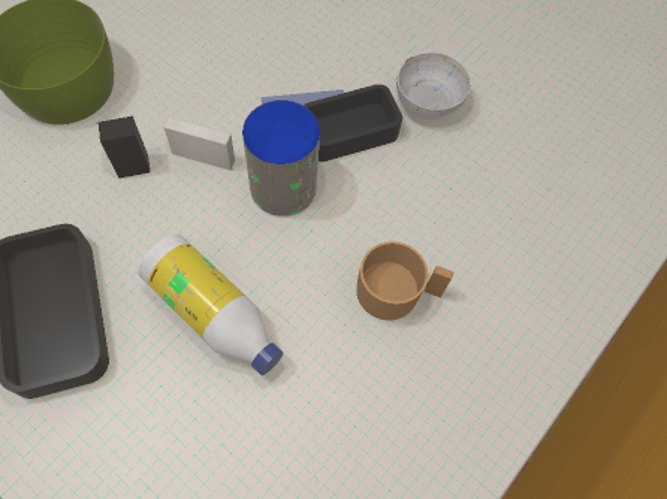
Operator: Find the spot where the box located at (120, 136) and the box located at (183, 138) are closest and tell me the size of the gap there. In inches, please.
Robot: About 1.1 inches
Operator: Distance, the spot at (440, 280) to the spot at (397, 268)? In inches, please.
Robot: About 2.1 inches
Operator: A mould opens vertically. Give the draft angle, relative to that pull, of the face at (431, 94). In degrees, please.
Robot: About 89°
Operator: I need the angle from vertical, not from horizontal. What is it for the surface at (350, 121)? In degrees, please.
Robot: About 90°
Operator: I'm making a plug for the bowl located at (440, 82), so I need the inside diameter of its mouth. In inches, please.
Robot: About 3.2 inches
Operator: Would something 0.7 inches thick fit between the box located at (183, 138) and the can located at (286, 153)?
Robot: Yes
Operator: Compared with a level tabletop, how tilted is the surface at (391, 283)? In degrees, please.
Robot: About 0°
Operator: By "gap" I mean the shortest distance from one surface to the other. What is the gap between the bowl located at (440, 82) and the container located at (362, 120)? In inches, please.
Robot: About 0.3 inches
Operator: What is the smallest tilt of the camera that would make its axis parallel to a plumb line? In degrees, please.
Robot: About 25°
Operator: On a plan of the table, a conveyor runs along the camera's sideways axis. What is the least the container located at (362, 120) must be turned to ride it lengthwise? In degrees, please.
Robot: About 20°
